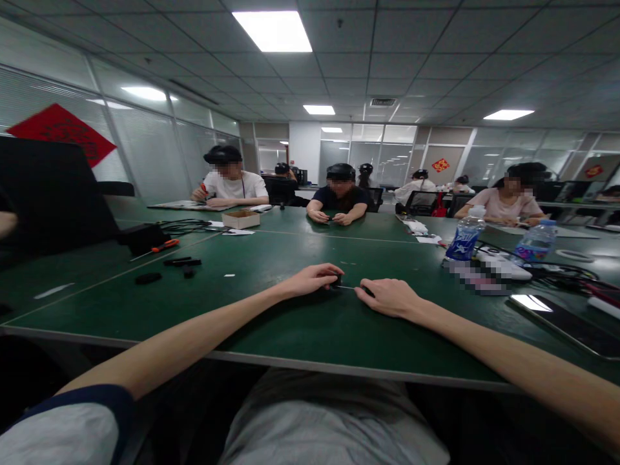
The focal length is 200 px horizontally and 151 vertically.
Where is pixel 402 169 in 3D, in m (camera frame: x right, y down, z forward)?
(2.462, -2.215, 5.052)

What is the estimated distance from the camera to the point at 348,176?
1.232 m

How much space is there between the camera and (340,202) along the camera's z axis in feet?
4.474

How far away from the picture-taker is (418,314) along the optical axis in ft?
0.997

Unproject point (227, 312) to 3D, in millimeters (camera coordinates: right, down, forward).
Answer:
(-118, 155, 309)

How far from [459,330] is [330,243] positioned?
53.4 centimetres

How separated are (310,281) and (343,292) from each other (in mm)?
93

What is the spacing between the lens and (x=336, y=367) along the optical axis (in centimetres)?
26.6

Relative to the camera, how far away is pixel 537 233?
51.8cm

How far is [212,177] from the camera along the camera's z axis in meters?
1.585

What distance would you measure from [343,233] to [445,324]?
67.1cm

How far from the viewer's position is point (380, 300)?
34.7 centimetres

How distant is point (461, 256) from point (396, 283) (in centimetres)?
35.3

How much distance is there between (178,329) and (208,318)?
33 mm

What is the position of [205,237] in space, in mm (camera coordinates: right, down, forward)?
(-374, 23, 781)

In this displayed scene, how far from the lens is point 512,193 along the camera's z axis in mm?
1143

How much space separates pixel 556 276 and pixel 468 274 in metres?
0.243

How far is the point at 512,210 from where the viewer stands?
126.0 cm
